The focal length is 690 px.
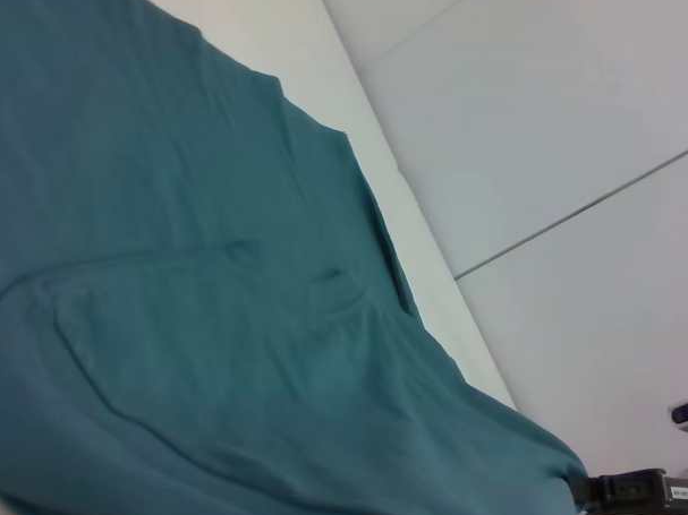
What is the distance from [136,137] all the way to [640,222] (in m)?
0.715

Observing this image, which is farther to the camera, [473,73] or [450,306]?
[473,73]

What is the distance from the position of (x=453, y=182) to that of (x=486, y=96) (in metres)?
0.134

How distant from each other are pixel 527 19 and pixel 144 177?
810mm

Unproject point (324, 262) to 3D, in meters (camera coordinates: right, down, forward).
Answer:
(-0.015, 0.003, 0.520)

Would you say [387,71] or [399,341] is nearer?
[399,341]

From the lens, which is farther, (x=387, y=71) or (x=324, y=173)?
(x=387, y=71)

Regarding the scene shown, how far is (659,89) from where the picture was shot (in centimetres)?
91.3

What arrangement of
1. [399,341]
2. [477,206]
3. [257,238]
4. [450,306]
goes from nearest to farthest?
[257,238] → [399,341] → [450,306] → [477,206]

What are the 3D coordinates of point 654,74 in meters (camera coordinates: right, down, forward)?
(0.406, -0.240, 0.919)

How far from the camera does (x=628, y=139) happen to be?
0.916 m

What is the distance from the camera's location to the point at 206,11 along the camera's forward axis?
58.1 cm

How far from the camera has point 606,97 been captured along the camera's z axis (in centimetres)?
93.9

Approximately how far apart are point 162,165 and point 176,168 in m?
0.015

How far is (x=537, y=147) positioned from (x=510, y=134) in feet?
0.146

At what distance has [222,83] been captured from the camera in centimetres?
52.0

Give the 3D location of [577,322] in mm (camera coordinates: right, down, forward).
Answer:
(301, 84, 900)

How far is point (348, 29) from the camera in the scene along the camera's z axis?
1.149 m

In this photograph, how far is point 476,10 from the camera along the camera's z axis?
1050mm

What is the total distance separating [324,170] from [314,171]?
1.13 inches

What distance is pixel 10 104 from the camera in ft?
0.964

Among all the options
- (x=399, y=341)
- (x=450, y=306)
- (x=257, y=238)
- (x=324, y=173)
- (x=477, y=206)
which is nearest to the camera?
(x=257, y=238)

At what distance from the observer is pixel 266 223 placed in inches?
18.22
